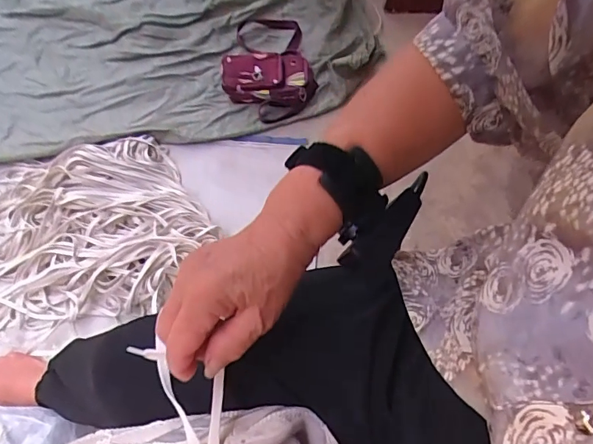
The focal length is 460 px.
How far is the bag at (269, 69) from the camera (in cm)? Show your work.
Opposite edges: (268, 19), (268, 123)
True span ≈ 23.2 cm
Apparent span = 123 - 19 = 104 px
Distance from the camera = focal length * true span / apparent span = 460 * 23.2 / 104 = 102.6 cm
